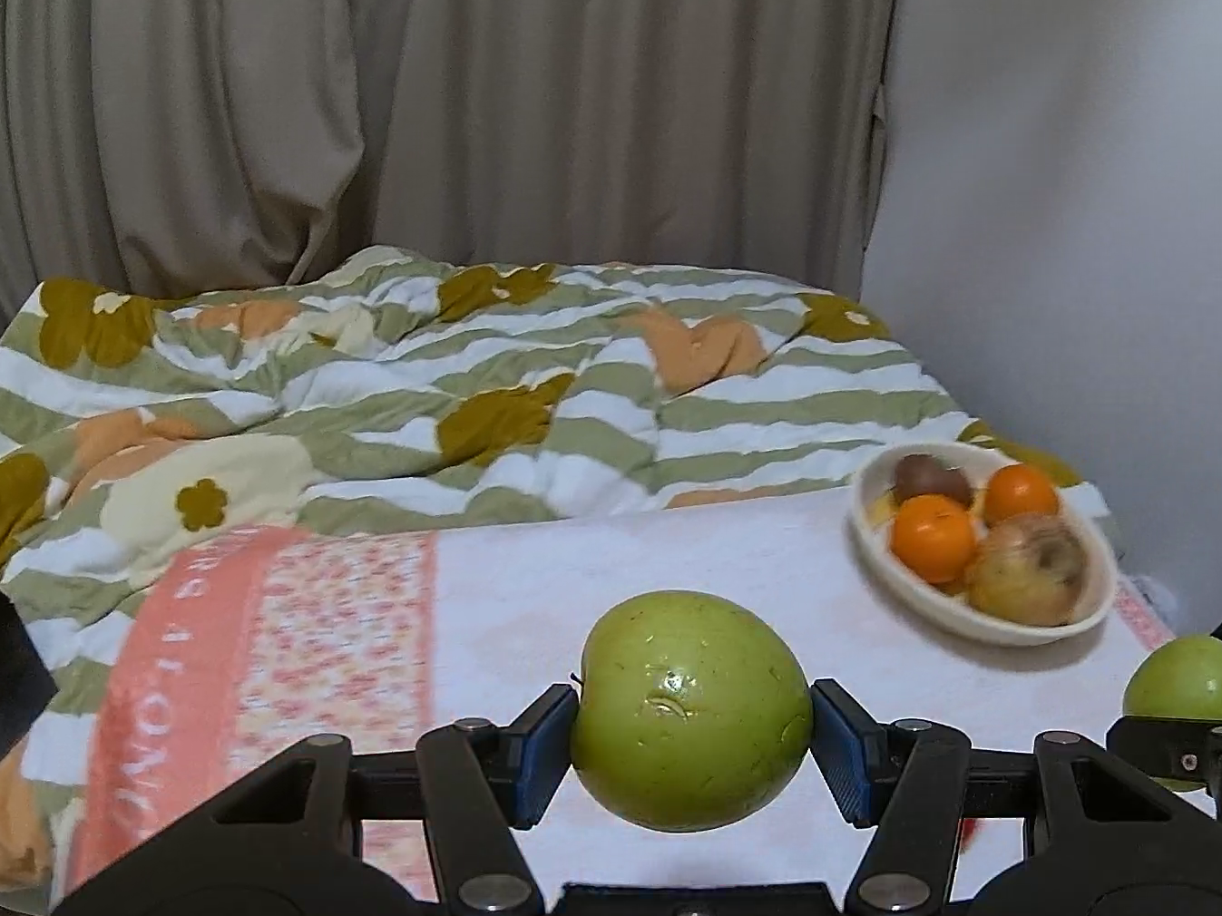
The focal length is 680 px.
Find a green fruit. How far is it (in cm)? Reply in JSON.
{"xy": [694, 720], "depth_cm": 12.4}
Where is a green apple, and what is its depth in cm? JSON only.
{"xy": [1193, 675], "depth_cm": 16.6}
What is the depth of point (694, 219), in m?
1.427
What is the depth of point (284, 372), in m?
0.825
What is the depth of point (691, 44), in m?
1.118
